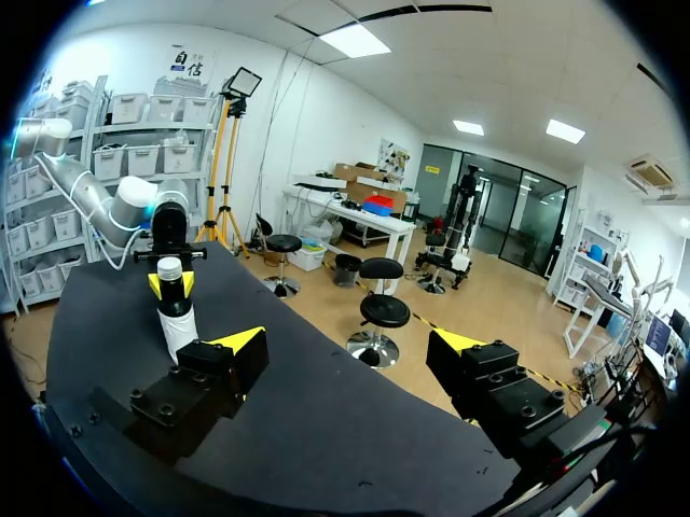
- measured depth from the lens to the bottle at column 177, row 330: 258 mm
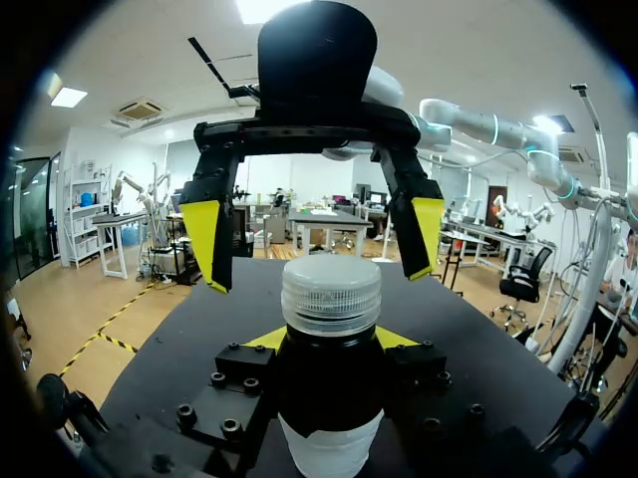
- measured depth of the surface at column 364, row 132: 124 mm
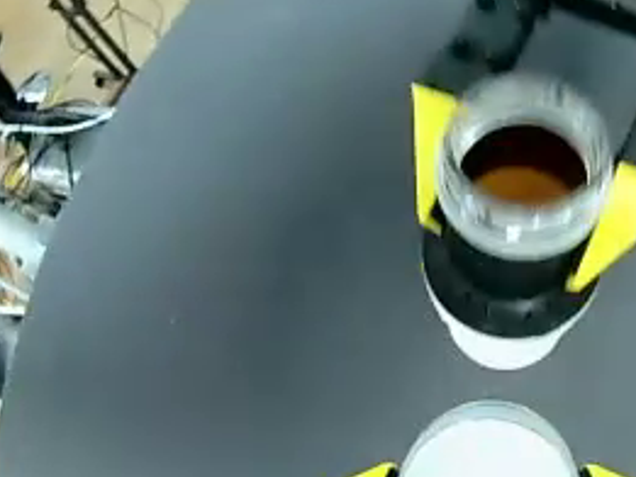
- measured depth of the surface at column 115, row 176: 437 mm
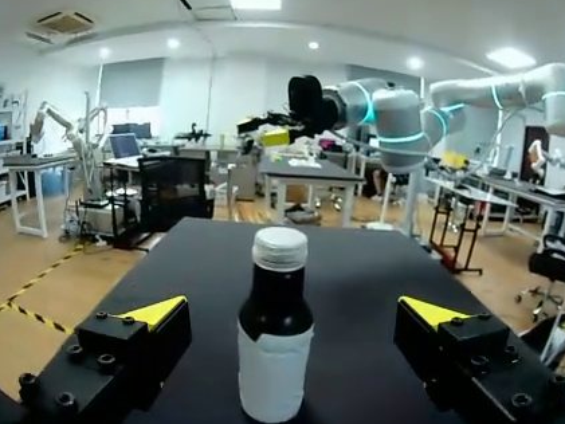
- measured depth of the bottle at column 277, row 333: 200 mm
